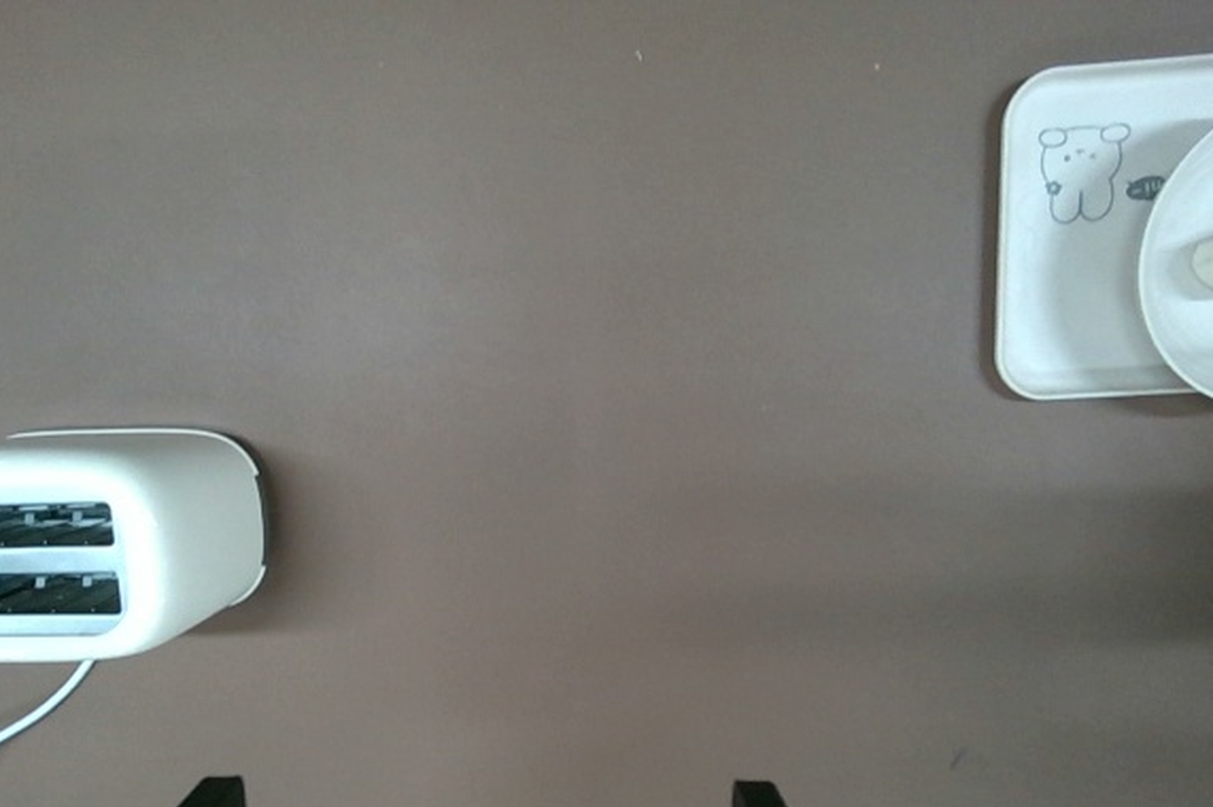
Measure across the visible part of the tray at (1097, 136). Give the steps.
Real size ~ 22.1 cm
Opposite edges: (1097, 396), (1109, 65)
Apparent size = sqrt((1109 - 1097)**2 + (396 - 65)**2) = 331 px
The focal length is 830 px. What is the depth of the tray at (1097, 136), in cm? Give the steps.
Depth = focal length * real size / apparent size = 830 * 22.1 / 331 = 55.4 cm
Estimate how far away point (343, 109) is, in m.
0.58
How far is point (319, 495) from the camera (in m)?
0.63
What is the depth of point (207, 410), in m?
0.62
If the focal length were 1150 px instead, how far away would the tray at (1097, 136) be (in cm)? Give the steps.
Depth = focal length * real size / apparent size = 1150 * 22.1 / 331 = 76.8 cm
